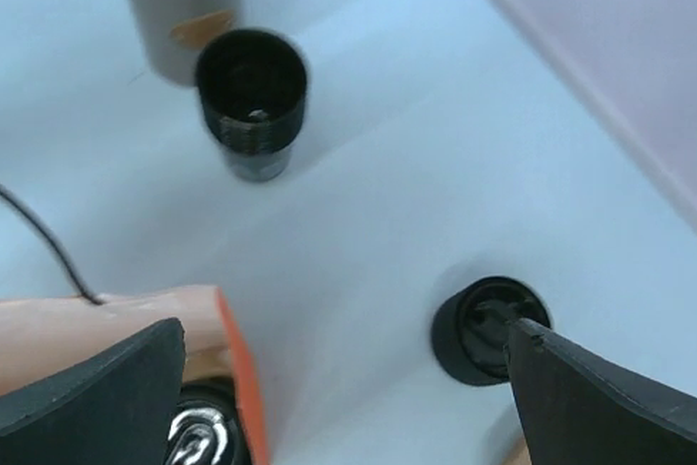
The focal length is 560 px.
### If the image centre were the origin and the x-axis pointed left, would the black round lid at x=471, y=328's x value be positive or negative?
negative

### To hold on to the black round lid for as long as possible while panning, which way should the camera go, left or right?
right

